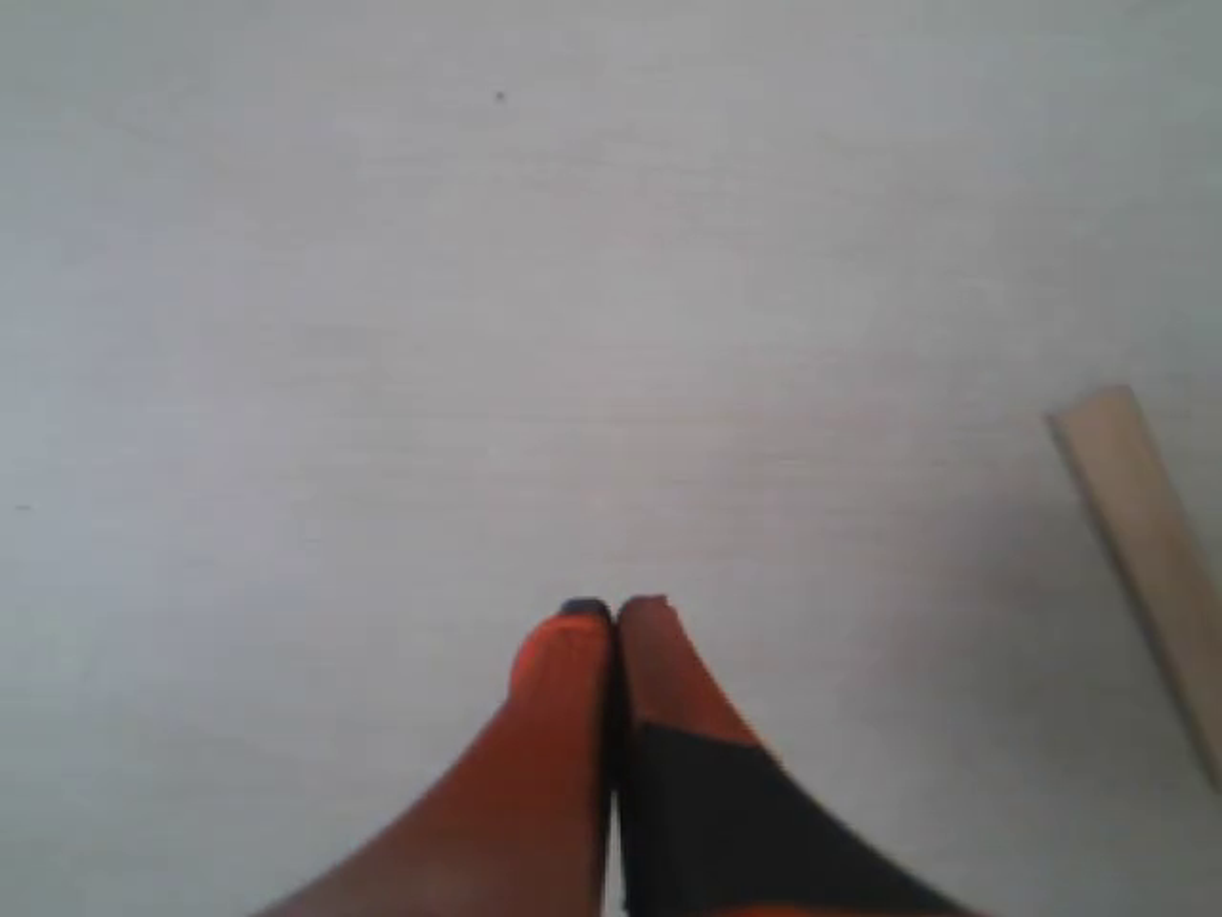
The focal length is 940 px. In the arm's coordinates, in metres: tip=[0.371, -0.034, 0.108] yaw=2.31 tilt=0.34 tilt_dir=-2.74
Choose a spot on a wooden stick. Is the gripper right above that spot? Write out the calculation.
Wooden stick: at (1104, 434)
Where the gripper would land: (558, 523)
Error right in the picture ≈ 0.139 m
Error up in the picture ≈ 0.023 m
Picture right, in the arm's axes = (cos(yaw), sin(yaw)) = (cos(2.31), sin(2.31)) = (-0.674, 0.739)
Picture up, in the arm's axes = (-sin(yaw), cos(yaw)) = (-0.739, -0.674)
Move = error right × picture right + error up × picture up = 0.139 × (-0.674, 0.739) + 0.023 × (-0.739, -0.674) = (-0.111, 0.087) m
Goal = tip + move = (0.371, -0.034) + (-0.111, 0.087) = (0.260, 0.053) m
Length of the move = √((-0.111)² + 0.087²) = 0.141 m
Lined up (within 0.02 m)? 0.141 ≥ 0.02, so no
